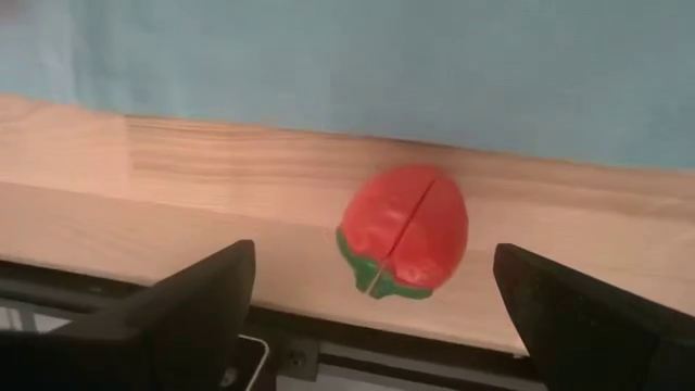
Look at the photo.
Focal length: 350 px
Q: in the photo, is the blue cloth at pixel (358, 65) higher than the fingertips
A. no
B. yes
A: B.
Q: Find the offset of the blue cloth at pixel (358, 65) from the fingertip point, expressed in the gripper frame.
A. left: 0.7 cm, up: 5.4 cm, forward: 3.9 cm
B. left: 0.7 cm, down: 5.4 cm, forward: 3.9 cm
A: A.
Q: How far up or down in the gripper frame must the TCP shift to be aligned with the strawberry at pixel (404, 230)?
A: up: 0.9 cm
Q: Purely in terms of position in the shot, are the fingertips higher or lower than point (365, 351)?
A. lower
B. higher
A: B.
